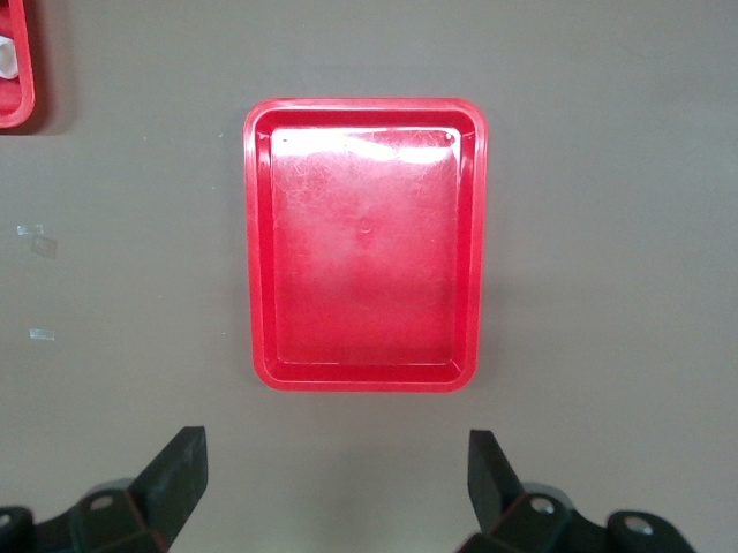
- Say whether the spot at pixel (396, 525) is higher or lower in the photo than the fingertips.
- lower
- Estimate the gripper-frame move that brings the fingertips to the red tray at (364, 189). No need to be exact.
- 1cm to the right, 12cm up and 37cm forward
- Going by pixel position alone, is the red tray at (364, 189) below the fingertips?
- no
